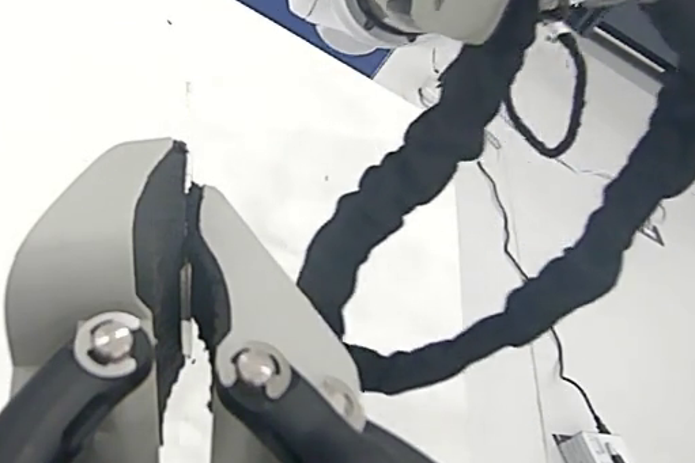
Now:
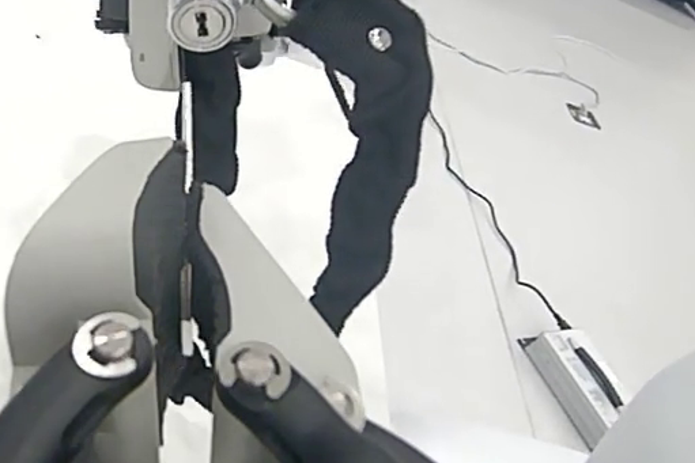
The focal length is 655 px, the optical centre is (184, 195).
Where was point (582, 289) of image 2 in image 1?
[626, 394]
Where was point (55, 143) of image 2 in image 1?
[176, 115]
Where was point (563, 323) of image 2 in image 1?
[602, 427]
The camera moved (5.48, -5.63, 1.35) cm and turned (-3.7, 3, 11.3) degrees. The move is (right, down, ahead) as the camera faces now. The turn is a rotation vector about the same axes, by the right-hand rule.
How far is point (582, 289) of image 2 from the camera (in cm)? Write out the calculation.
Match in image 1: (626, 394)
Lens distortion: too large to triangulate
Depth ≈ 172.4 cm
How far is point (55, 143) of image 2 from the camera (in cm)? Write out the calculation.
Match in image 1: (176, 115)
Lens distortion: small
With the camera's turn undone = (176, 115) rotated by (3.7, -3, -11.3) degrees = (122, 78)
Shift in x = 122 - 55 = 67 px
Pixels from centre = 122 - 184 = -62 px
Depth = (focal length * move right - pixels from centre * move ahead) / shift = (655 * 5.48 - (-62) * 1.35) / 67 = (3589.4 - (-83.7)) / 67 = 3673.1 / 67 = 54.8 cm
